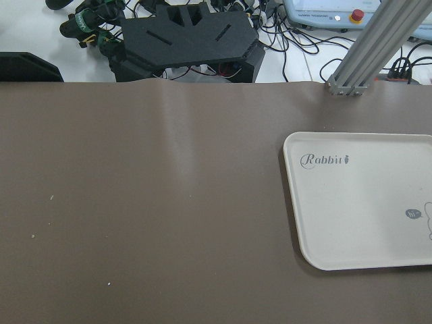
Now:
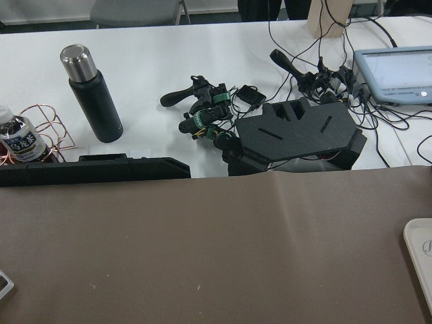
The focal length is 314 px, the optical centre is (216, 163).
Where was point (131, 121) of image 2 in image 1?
[9, 24]
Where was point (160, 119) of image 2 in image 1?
[45, 24]
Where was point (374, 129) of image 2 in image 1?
[284, 51]
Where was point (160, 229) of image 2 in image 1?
[14, 136]
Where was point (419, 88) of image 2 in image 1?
[334, 12]
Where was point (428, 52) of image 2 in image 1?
out of view
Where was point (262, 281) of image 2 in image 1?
[128, 191]
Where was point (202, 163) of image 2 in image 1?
[91, 74]
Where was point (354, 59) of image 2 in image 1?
out of view
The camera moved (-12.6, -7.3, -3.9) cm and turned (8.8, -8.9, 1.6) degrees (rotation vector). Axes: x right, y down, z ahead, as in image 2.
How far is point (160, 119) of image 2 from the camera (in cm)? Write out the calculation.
Same point in image 1: (45, 24)
Lens distortion: small
With the camera's turn undone = (45, 24) rotated by (-8.8, 8.9, -1.6) degrees = (108, 89)
Shift in x = 108 - 160 = -52 px
Pixels from centre = 108 - 216 = -108 px
Depth = (focal length * move right - pixels from centre * move ahead) / shift = (314 * (-12.6) - (-108) * (-3.9)) / (-52) = (-3956.4 - 421.2) / (-52) = -4377.6 / (-52) = 84.2 cm
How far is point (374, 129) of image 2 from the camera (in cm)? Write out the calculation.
Same point in image 1: (284, 51)
Lens distortion: small
With the camera's turn undone = (284, 51) rotated by (-8.8, 8.9, -1.6) degrees = (331, 97)
Shift in x = 331 - 374 = -43 px
Pixels from centre = 331 - 216 = 115 px
Depth = (focal length * move right - pixels from centre * move ahead) / shift = (314 * (-12.6) - 115 * (-3.9)) / (-43) = (-3956.4 - (-448.5)) / (-43) = -3507.9 / (-43) = 81.6 cm
